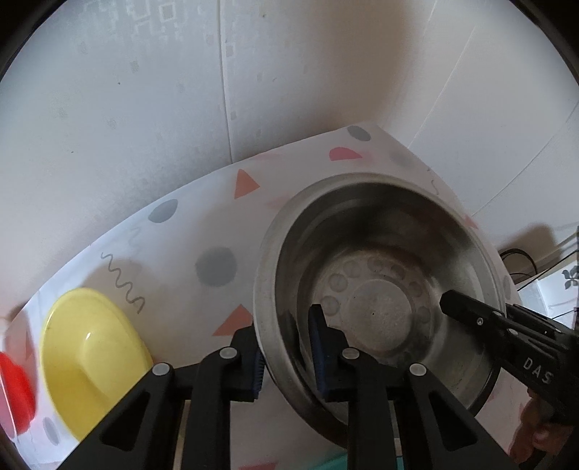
From the lens, the point at 201,157 is about 7.9 inches away.
Relative to the point at 271,254, the point at 282,114 is further back by 4.5 inches.
The point at 329,348 lies at roughly 3.2 inches from the camera.
In camera coordinates, the point at 339,86 has a depth of 8.9 inches.
The z-distance from the camera to the point at 164,144 is 6.3 inches.
distance from the point at 329,348 to the point at 271,254 is roughly 2.0 inches
The depth of the point at 453,198 is 8.7 inches.
